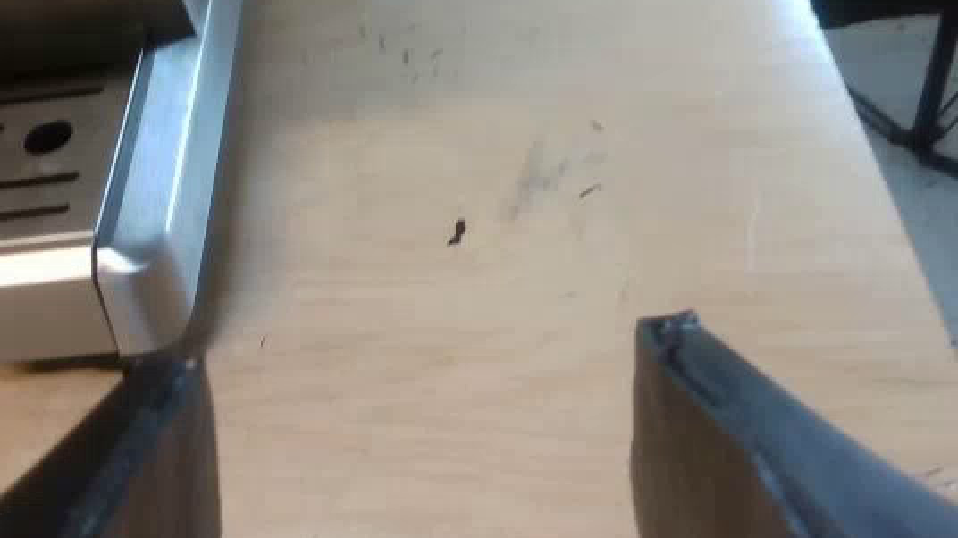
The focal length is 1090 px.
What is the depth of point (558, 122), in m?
0.465
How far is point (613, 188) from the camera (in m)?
0.435
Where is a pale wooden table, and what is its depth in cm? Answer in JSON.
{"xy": [529, 77], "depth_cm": 48.7}
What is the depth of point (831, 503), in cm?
7.9
